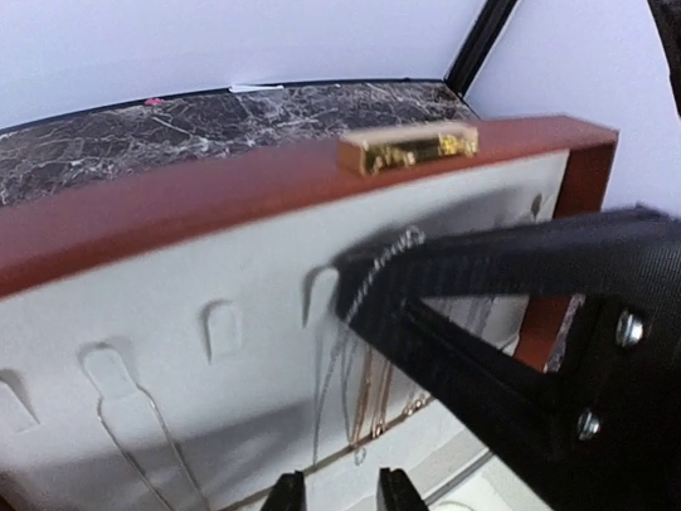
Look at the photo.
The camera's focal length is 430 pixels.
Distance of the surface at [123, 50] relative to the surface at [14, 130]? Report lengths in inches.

5.2

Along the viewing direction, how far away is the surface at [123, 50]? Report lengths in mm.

351

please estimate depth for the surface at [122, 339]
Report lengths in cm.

7.3

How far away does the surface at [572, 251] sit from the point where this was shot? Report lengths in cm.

6.9

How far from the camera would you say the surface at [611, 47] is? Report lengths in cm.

43.3

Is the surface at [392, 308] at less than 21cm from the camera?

Yes

